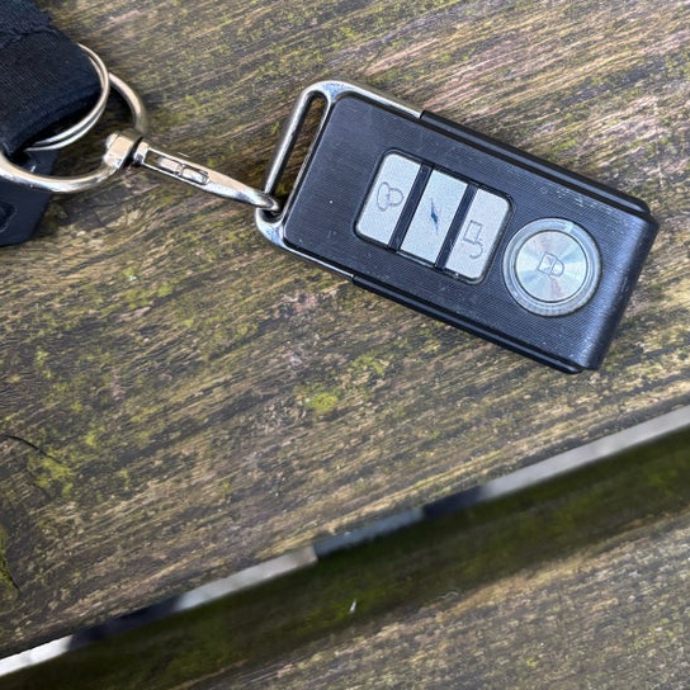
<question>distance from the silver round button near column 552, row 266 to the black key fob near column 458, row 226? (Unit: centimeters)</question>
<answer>1.7 centimeters.</answer>
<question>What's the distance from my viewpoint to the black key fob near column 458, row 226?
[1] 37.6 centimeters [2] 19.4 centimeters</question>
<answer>2</answer>
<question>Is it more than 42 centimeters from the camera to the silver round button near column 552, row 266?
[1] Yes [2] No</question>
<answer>2</answer>
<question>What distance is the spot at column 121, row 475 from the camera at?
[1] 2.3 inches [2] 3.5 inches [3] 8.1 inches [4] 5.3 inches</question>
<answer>3</answer>
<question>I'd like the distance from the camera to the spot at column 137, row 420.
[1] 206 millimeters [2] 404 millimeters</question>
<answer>1</answer>
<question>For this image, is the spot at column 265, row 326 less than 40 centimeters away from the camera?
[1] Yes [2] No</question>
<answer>1</answer>
